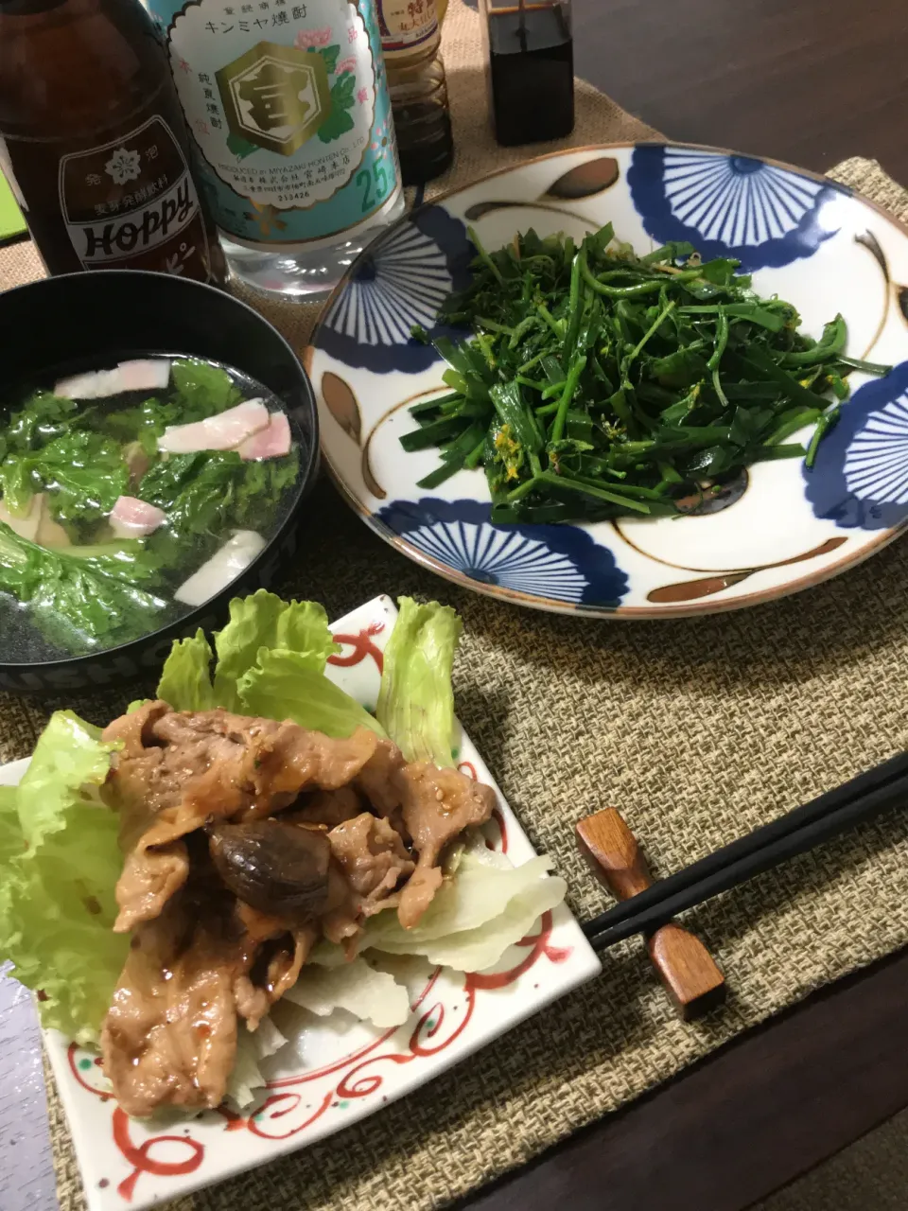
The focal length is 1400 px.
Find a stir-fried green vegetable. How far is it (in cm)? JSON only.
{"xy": [622, 380], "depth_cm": 45.6}
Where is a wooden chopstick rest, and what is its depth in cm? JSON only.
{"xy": [669, 938], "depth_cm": 35.4}
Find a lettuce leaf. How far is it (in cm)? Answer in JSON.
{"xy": [474, 912], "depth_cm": 34.1}
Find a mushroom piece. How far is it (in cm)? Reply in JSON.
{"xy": [273, 865], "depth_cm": 32.7}
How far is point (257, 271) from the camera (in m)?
0.535
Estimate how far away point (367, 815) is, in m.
0.349
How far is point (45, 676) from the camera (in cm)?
37.1
